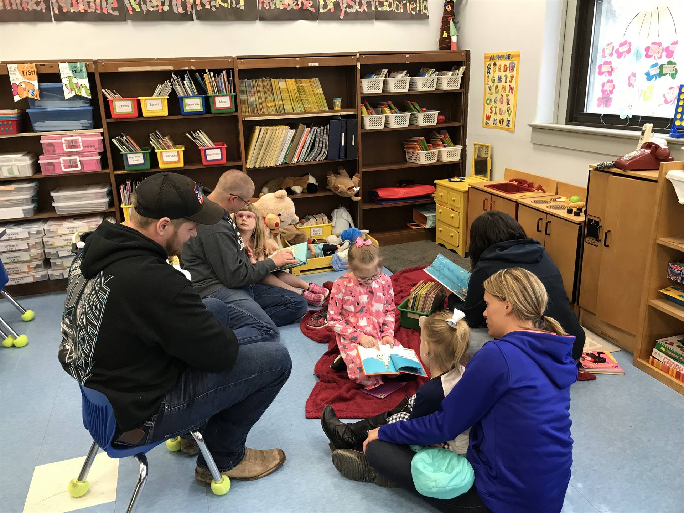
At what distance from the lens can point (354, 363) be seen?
8.63 feet

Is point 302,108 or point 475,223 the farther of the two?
point 302,108

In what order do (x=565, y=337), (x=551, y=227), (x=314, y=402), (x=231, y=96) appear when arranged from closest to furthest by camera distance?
(x=565, y=337) < (x=314, y=402) < (x=551, y=227) < (x=231, y=96)

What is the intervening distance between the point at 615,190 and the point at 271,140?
2.67 meters

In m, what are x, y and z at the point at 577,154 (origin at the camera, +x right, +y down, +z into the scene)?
(1.68, -0.73, 3.75)

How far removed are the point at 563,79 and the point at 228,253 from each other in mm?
2886

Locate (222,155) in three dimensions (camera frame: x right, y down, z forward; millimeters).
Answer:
(-967, -823, 4266)

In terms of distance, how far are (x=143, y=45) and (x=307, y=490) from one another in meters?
3.60

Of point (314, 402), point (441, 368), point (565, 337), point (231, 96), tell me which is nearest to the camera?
point (565, 337)

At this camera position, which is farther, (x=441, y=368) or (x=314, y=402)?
(x=314, y=402)

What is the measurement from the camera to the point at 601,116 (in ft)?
12.2

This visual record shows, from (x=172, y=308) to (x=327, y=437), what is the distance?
109cm

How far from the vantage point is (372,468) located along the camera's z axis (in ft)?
6.46

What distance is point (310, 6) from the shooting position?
4414 millimetres

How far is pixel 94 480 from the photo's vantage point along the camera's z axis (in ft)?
6.77

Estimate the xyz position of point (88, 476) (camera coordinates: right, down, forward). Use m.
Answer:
(-1.00, 0.87, 2.08)

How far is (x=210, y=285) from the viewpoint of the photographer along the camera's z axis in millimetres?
2928

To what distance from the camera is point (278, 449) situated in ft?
7.09

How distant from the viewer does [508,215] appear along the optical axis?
2600mm

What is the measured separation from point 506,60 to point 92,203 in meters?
3.49

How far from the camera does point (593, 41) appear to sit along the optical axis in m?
3.75

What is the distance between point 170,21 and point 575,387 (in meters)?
3.84

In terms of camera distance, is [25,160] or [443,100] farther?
[443,100]
